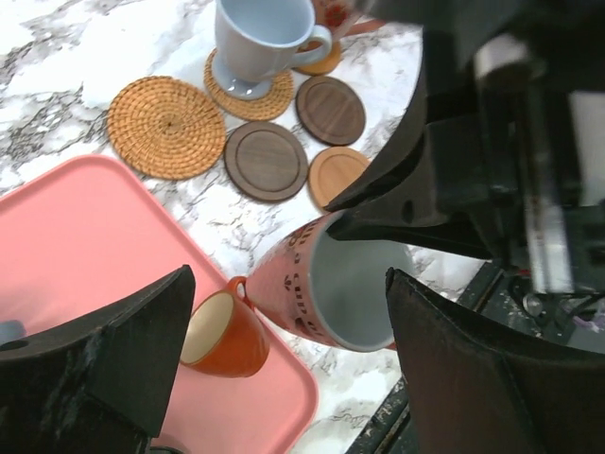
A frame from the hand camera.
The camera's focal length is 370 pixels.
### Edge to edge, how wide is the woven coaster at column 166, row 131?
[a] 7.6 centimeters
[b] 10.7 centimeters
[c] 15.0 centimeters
[b] 10.7 centimeters

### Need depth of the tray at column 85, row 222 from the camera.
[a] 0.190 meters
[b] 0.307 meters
[b] 0.307 meters

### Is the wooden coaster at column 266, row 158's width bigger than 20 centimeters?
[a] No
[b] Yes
[a] No

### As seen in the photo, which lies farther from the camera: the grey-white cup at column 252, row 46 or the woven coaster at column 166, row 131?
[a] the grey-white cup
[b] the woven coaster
[b] the woven coaster

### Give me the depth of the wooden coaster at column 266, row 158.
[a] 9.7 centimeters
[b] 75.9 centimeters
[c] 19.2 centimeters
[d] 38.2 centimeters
[d] 38.2 centimeters

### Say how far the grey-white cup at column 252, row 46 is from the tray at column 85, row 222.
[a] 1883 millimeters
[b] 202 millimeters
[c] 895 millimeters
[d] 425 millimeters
[b] 202 millimeters

